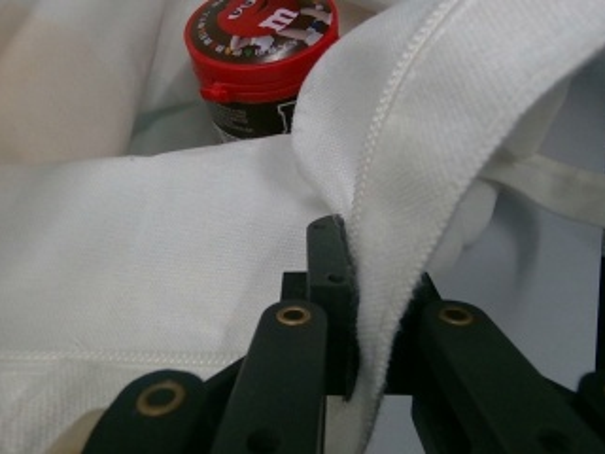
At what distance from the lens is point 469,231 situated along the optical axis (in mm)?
175

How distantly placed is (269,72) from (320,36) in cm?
2.5

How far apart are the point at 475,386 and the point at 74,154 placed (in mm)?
201

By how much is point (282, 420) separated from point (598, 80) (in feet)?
0.880

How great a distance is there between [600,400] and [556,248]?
0.464ft

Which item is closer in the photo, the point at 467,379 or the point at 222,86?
the point at 467,379

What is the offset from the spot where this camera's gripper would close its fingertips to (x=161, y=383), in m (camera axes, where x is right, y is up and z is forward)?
(-0.031, -0.014, -0.056)

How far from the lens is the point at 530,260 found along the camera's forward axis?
0.175 metres

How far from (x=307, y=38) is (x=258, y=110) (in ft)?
0.111

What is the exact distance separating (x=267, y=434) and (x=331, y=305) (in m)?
0.031

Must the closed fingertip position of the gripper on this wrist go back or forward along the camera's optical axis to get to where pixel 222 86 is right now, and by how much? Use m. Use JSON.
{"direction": "forward", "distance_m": 0.048}

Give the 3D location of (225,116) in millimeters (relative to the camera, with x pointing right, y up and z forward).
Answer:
(-33, 47, 176)

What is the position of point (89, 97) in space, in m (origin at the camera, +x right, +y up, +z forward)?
(-0.103, 0.063, 0.199)

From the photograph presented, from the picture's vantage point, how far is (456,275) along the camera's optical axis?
17.4 cm

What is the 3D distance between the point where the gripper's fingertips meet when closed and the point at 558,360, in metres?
0.103

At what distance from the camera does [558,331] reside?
0.158 meters

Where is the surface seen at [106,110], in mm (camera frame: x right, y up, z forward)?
(-97, 58, 204)

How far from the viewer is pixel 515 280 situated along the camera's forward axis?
0.171 meters

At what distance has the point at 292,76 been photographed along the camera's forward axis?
159mm

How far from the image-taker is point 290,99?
0.547 feet

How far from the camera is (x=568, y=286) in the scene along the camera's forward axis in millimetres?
167

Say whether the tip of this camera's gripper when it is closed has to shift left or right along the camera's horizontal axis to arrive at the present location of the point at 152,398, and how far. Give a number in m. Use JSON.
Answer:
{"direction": "left", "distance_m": 0.032}

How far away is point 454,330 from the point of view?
66 mm

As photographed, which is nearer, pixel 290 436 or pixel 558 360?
pixel 290 436
